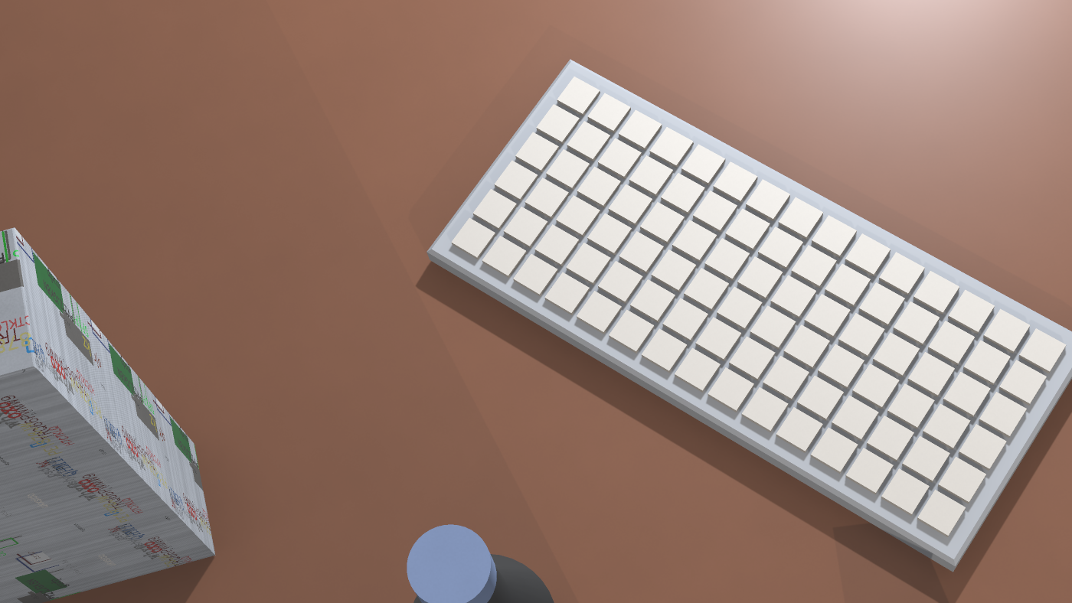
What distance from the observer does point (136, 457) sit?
820 mm

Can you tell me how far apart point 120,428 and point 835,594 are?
33.6 cm

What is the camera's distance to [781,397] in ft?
3.013

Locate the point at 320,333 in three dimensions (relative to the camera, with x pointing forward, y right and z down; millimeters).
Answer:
(972, -109, 16)

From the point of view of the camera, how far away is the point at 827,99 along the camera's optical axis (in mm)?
994

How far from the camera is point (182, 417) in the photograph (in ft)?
3.155

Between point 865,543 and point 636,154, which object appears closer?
point 865,543

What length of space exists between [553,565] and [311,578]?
11.7cm

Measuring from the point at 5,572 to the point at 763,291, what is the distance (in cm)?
38.1

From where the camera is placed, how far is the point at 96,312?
0.989 metres

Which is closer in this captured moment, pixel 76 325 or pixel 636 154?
pixel 76 325

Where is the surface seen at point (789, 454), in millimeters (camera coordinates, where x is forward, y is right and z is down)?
(907, 120, 72)

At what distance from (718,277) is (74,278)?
13.14 inches

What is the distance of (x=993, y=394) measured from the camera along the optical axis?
2.979ft

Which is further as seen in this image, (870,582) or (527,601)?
(870,582)

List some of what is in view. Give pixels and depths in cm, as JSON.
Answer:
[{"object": "keyboard", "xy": [763, 310], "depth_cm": 93.7}]

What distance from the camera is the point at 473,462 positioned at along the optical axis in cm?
93.6

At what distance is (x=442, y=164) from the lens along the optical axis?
1.002 m
